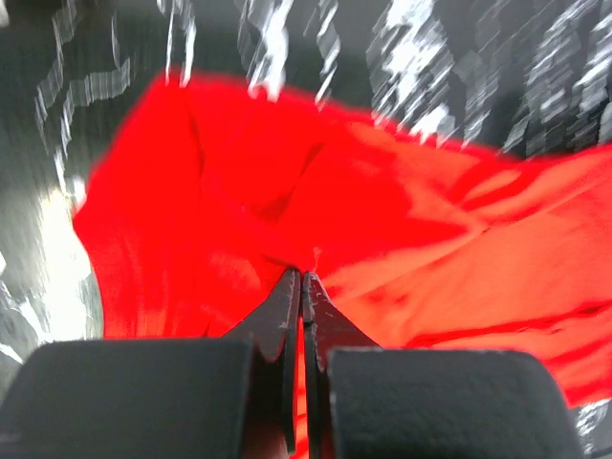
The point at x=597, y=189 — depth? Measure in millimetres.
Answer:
358 millimetres.
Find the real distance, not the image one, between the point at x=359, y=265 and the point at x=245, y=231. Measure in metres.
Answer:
0.084 metres.
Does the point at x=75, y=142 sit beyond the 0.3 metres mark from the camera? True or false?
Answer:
False.
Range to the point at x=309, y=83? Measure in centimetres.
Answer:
23.9 centimetres.
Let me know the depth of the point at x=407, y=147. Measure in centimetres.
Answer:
27.5 centimetres.
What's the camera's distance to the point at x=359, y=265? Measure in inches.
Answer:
10.4 inches.
